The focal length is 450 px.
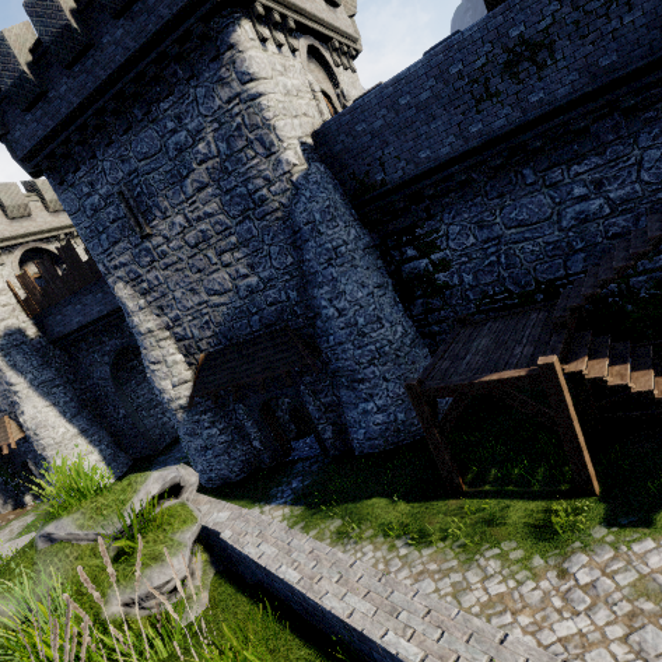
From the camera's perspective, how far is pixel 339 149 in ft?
46.5

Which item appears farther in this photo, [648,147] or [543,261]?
[543,261]

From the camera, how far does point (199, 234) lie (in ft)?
51.0

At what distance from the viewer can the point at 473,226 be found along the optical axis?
1353 centimetres

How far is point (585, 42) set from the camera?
10.2 meters

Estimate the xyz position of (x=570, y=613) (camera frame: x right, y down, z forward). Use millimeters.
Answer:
(3976, 4701, 7169)

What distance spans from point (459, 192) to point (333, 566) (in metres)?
11.8

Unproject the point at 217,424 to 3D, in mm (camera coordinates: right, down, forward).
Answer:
(-4678, 3911, 18309)

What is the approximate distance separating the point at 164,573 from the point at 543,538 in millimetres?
7394

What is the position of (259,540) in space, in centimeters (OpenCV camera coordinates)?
(-80, 235, 487)

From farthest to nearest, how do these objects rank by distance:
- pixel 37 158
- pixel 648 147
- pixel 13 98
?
pixel 37 158
pixel 13 98
pixel 648 147

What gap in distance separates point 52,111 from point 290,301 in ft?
33.0

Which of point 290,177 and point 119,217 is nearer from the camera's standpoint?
point 290,177

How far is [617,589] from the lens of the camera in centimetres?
713

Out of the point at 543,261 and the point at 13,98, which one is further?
the point at 13,98

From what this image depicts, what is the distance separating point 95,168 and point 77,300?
9475 mm

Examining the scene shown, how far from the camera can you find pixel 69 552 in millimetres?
5381

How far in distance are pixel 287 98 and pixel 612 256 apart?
996 centimetres

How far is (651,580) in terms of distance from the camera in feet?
23.1

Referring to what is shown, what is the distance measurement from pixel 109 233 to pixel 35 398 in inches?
490

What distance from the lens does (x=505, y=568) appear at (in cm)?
854

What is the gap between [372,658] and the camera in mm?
3334

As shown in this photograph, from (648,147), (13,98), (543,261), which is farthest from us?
(13,98)
